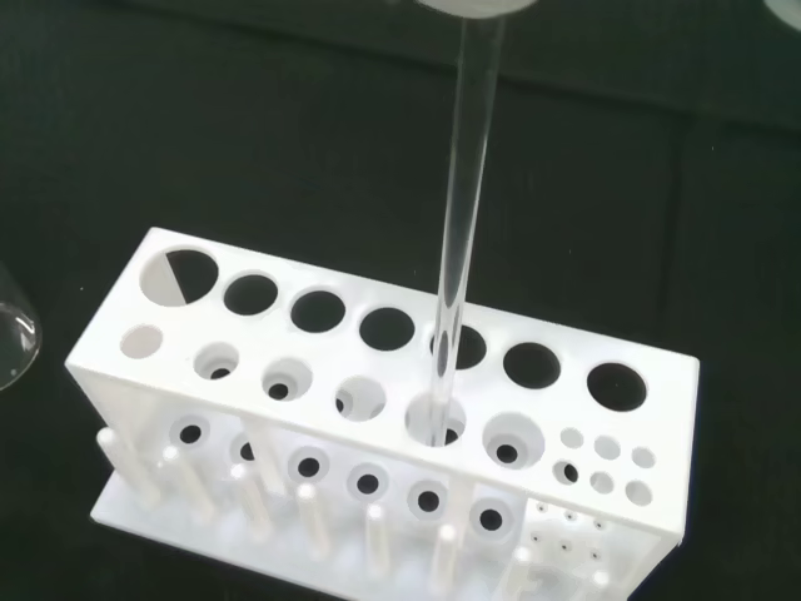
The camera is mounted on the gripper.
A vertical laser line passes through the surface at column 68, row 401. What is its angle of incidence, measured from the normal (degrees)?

0

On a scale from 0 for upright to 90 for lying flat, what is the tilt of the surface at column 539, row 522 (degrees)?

79

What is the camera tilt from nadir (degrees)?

35

